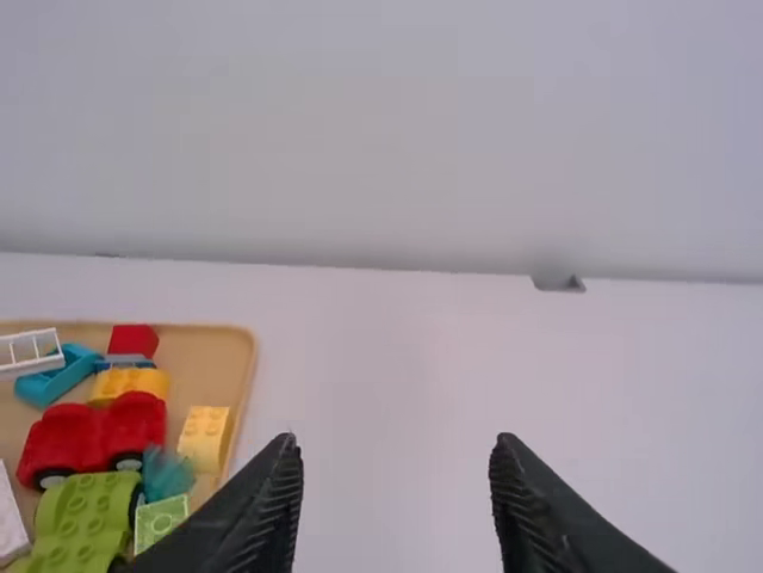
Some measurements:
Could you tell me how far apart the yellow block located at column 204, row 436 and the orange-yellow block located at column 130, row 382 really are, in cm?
8.8 centimeters.

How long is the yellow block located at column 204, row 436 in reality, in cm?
5.3 centimeters.

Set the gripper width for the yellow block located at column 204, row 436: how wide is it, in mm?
36 millimeters.

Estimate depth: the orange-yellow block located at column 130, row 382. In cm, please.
39.1 centimeters.

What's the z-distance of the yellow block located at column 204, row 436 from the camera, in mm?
360 millimeters.

